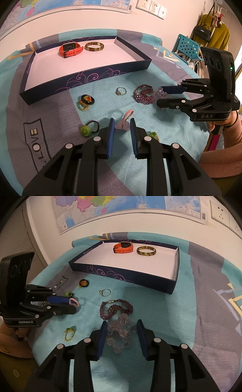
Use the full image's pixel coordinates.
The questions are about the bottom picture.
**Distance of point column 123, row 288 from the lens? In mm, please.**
Around 176 mm.

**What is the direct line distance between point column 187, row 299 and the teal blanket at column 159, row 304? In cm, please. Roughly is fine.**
Roughly 6 cm.

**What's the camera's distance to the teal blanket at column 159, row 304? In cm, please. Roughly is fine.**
14 cm.

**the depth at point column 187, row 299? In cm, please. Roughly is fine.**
Roughly 14 cm.

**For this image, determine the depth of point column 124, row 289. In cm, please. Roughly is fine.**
17 cm.

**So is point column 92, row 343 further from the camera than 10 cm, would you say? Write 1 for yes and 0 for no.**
0

